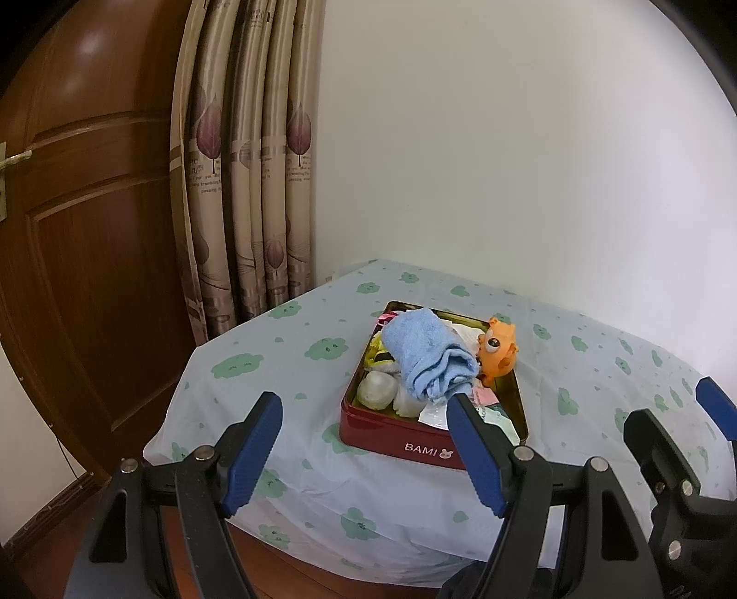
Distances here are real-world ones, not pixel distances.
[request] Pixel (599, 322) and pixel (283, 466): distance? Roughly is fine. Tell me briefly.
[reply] The straight-line distance between pixel (599, 322) and pixel (283, 466) is 766mm.
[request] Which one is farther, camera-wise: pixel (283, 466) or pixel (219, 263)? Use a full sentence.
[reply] Of pixel (283, 466) and pixel (219, 263), the one with the larger depth is pixel (219, 263).
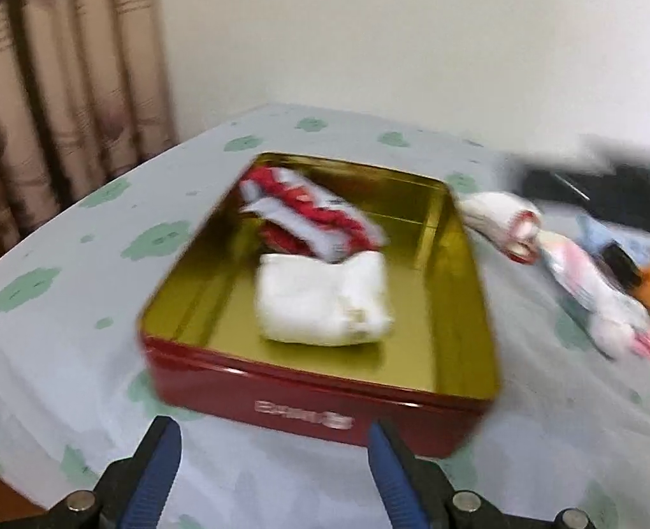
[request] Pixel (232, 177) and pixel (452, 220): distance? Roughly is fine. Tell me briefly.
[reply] The straight-line distance between pixel (232, 177) and pixel (452, 220) is 240mm.
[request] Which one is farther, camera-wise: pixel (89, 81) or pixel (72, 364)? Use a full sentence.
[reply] Of pixel (89, 81) and pixel (72, 364), the one with the larger depth is pixel (89, 81).
